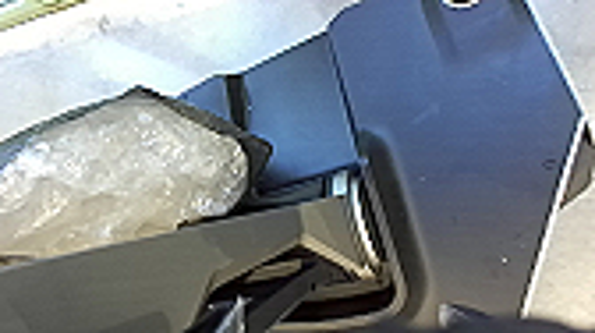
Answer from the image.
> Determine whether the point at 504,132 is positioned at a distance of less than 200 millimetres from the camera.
No
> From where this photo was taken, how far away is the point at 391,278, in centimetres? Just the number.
33.9
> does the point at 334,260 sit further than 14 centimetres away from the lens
Yes
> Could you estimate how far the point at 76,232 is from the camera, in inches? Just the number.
9.1
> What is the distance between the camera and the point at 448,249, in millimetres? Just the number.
339
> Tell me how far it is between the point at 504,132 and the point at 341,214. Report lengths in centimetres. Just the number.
20.7
